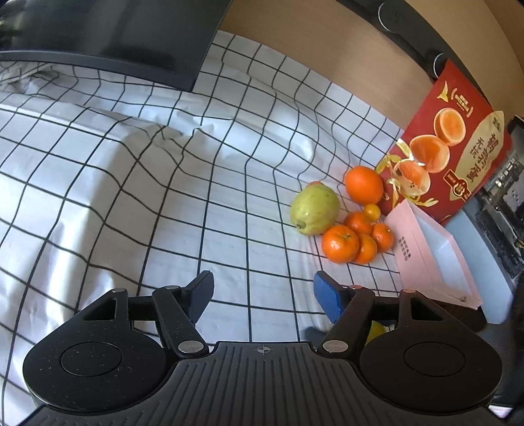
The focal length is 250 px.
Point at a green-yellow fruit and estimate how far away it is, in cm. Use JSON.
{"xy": [315, 207], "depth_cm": 27.3}
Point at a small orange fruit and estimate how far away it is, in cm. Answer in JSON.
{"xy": [339, 240], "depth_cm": 27.3}
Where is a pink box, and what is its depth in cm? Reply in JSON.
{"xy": [428, 256], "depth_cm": 30.0}
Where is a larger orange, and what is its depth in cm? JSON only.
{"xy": [364, 187], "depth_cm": 40.3}
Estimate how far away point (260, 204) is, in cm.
30.8
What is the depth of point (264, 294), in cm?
21.9
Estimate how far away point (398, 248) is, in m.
0.37
